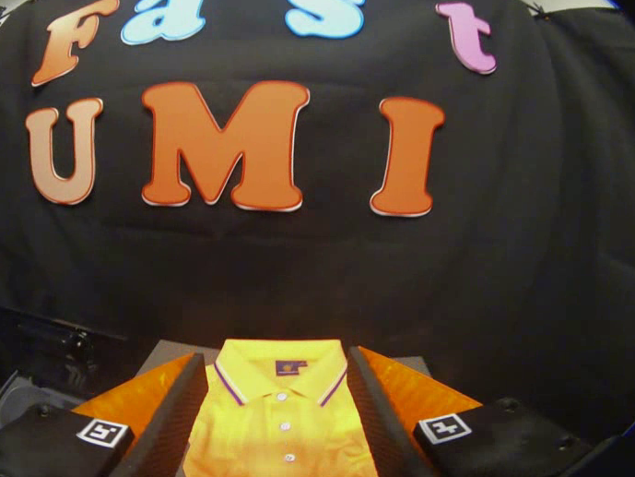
Measure how far the surface at (505, 173) and the folded orange polo shirt seen at (280, 455) are from each other. Use cm. Round it.
~88 centimetres
What's the distance between the surface at (358, 89) and the surface at (118, 39)? Use cm. Round it.
Around 67 centimetres, point to point.
i need the depth for the folded orange polo shirt seen at (280, 455)
Use cm. Round it.
Close to 20 centimetres.
